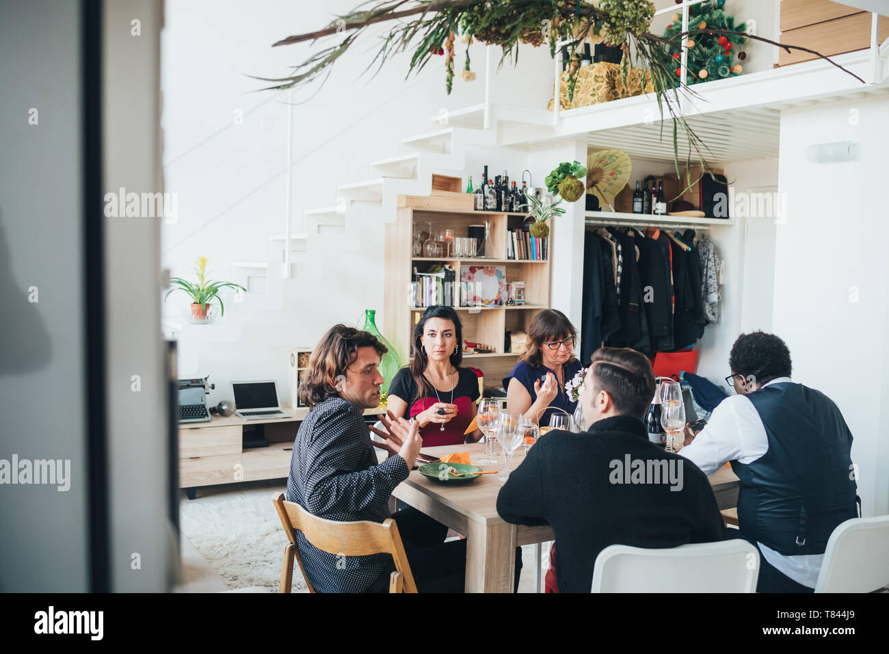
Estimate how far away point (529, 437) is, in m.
2.40
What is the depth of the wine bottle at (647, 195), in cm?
644.1
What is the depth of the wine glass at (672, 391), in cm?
273.4
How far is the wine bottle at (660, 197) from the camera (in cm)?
638.3
